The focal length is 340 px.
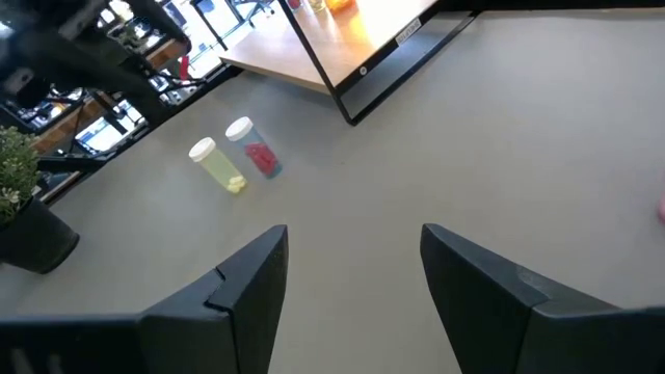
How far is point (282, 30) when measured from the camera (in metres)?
0.479

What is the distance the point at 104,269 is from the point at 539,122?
410 millimetres

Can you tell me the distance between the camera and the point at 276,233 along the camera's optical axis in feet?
0.332

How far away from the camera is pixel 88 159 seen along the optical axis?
1.707 ft

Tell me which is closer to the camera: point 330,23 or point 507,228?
point 507,228

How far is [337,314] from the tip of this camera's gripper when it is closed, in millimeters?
101

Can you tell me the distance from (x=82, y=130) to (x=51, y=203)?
2.207ft

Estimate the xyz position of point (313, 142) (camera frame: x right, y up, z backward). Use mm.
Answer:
(-23, 44, -332)

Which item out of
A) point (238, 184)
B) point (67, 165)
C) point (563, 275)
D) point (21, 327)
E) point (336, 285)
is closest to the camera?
point (21, 327)

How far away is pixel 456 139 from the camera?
24.1cm

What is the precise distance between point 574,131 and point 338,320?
17.3 cm

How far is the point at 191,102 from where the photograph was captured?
580mm

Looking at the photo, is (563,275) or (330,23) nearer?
(563,275)

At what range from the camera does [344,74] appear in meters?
0.293

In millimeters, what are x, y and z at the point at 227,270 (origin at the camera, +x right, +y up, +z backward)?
(-24, -18, -76)

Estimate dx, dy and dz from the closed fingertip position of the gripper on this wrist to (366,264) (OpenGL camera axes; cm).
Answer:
(0.7, -2.7, -10.0)

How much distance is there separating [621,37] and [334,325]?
26.1 cm

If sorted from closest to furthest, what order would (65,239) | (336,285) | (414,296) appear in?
(414,296) < (336,285) < (65,239)

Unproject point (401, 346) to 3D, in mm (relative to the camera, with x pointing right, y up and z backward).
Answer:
(31, -75, -166)

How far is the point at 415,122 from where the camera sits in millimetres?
278

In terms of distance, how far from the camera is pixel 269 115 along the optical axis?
41.8cm

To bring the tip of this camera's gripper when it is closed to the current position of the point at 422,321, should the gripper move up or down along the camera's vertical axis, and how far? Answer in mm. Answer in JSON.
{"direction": "down", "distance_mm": 46}

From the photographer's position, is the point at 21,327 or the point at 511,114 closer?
the point at 21,327

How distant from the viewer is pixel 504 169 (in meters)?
0.205

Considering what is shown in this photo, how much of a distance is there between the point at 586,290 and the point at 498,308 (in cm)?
10.5

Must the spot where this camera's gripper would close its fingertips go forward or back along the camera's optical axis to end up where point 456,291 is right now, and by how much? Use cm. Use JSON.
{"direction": "back", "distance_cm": 2.2}

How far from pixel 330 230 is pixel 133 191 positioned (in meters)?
0.326
